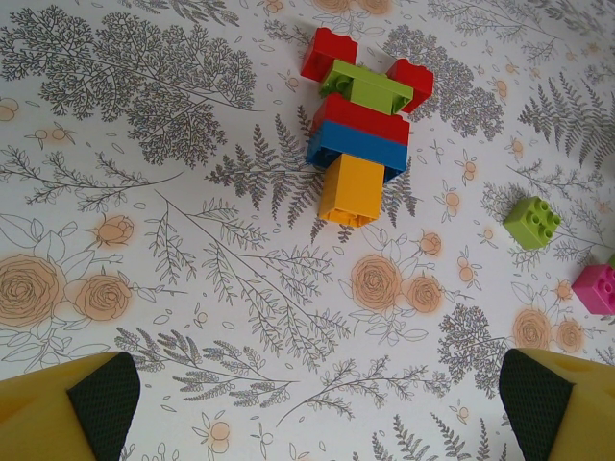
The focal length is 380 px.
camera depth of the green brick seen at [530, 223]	300 millimetres
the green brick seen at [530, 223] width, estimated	38 millimetres
